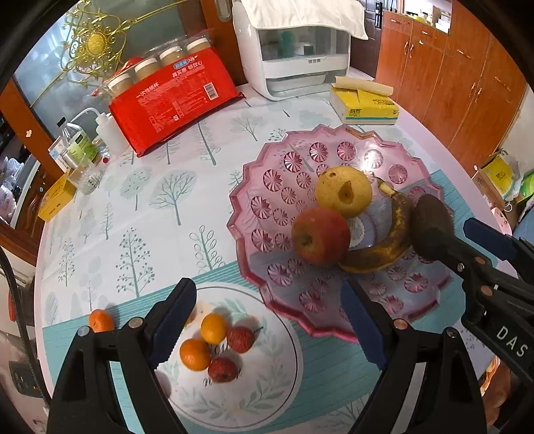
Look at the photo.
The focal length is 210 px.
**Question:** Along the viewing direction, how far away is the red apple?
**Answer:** About 19.4 centimeters.

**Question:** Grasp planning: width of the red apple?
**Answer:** About 6.2 centimeters.

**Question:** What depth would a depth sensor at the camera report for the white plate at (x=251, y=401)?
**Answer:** About 17.5 centimeters.

